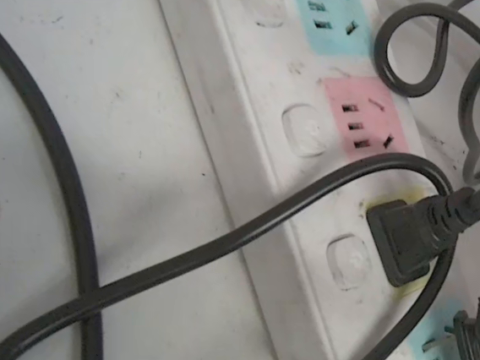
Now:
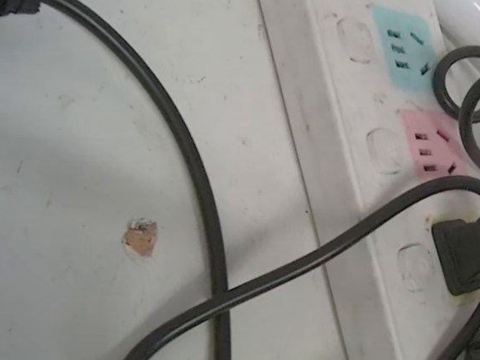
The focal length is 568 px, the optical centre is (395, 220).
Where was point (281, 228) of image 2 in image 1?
[175, 197]
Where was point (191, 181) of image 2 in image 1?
[43, 145]
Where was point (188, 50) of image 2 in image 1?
out of view
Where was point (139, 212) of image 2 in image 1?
out of view
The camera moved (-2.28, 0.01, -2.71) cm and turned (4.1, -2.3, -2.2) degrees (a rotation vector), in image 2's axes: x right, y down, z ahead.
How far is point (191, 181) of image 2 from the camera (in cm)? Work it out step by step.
In image 1: (43, 145)
Lens distortion: small
With the camera's turn undone = (43, 145) rotated by (-4.1, 2.3, 2.2) degrees = (79, 175)
Parallax in x = 79 − 191 = -112 px
Pixels from centre = 79 − 395 = -316 px
Depth = (focal length × move right − pixels from centre × move ahead) ÷ parallax = (568 × (-2.28) − (-316) × (-2.71)) ÷ (-112) = (-1295.04 − 856.36) ÷ (-112) = -2151.4 ÷ (-112) = 19.2 cm
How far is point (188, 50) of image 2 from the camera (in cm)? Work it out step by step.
In image 1: out of view, so can't triangulate
Depth ≈ 20.6 cm
